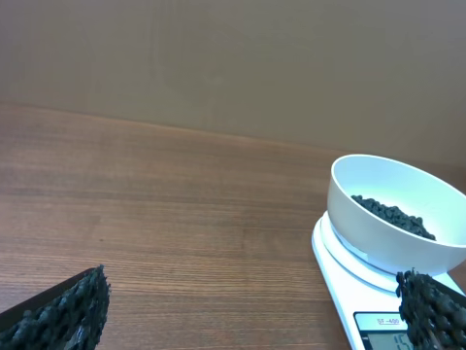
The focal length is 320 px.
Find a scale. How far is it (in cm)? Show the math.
Pixel: (361, 285)
Edge pixels: (331, 296), (388, 273)
Apparent size = √((388 - 331)² + (296 - 273)²) = 61 px
Real size ≈ 5.9 cm
Depth = focal length · real size / apparent size = 320 · 5.9 / 61 = 31.0 cm
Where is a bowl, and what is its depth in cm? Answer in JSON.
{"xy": [372, 176], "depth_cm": 40.9}
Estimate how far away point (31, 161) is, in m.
0.41
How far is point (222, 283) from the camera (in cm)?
30.7
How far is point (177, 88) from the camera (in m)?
0.56
